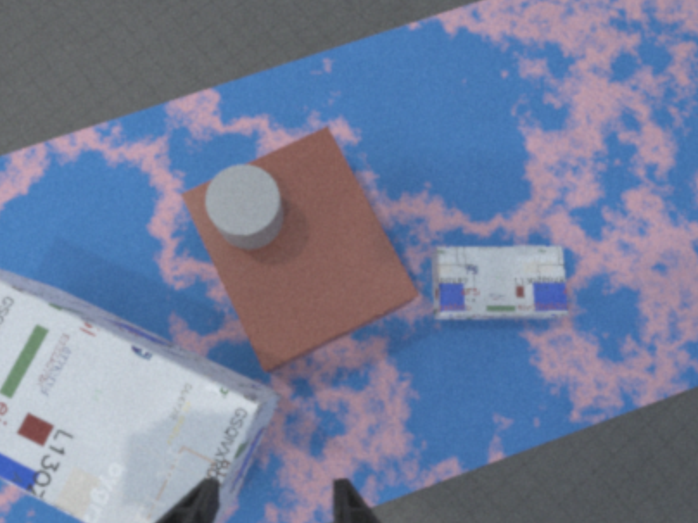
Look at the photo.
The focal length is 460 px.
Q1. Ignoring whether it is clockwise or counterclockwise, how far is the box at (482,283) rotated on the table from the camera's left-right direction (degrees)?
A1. 1 degree

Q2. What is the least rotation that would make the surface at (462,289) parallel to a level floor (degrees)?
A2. 0 degrees

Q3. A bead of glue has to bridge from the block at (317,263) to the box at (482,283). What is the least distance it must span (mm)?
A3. 14mm

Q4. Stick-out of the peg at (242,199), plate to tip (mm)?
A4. 22mm

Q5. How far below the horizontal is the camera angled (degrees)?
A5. 75 degrees

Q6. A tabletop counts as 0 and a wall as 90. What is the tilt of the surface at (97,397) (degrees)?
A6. 0 degrees

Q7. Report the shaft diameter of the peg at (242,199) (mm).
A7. 31mm

